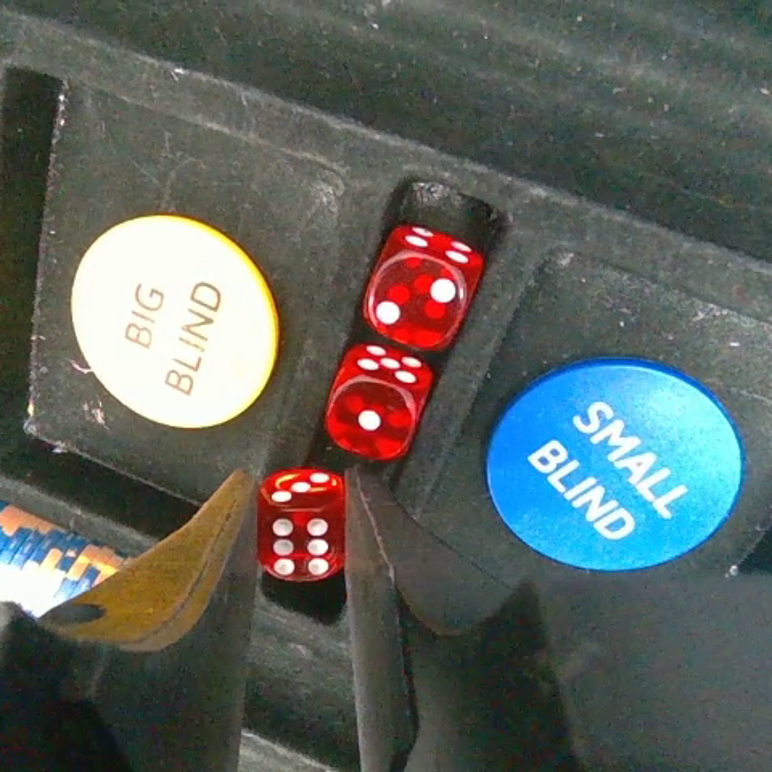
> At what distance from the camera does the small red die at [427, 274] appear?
The small red die at [427, 274] sits about 0.121 m away.
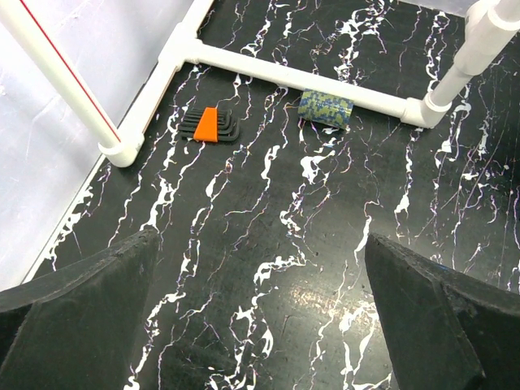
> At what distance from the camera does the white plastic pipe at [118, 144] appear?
The white plastic pipe at [118, 144] sits about 0.408 m away.
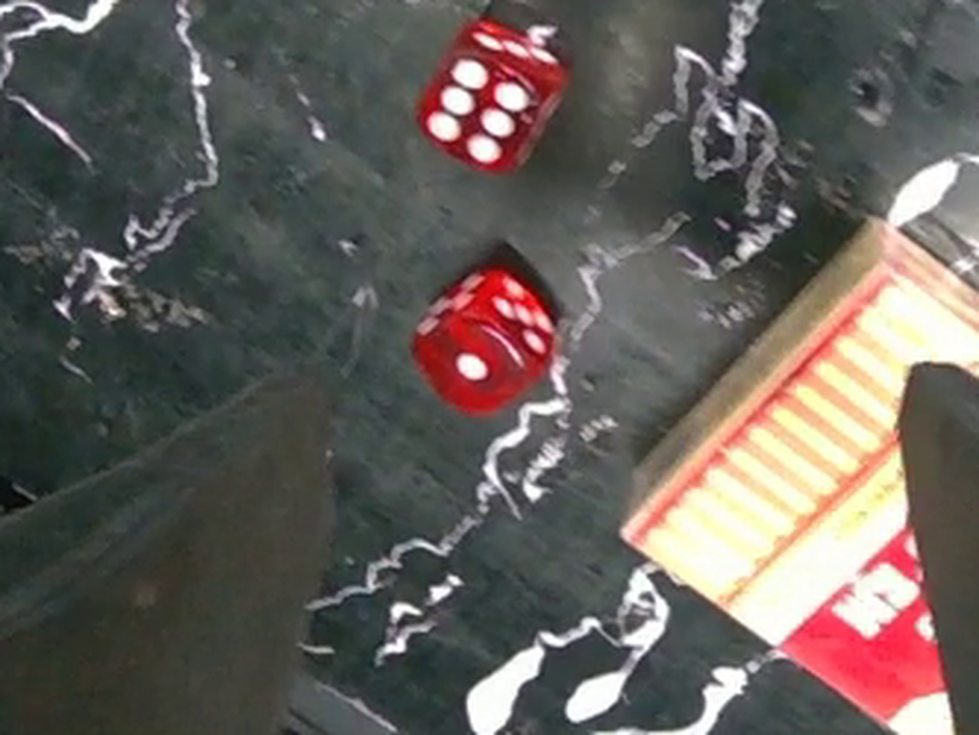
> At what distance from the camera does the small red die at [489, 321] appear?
The small red die at [489, 321] sits about 0.206 m away.
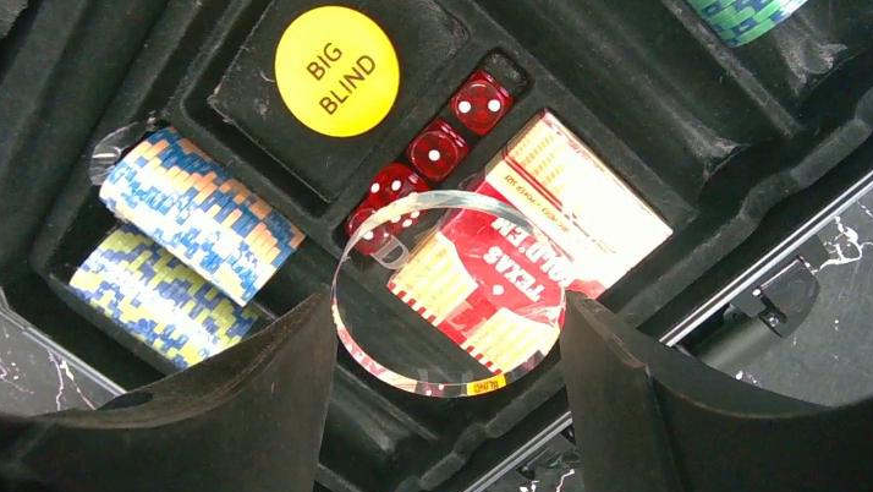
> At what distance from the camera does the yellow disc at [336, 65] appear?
The yellow disc at [336, 65] sits about 0.202 m away.
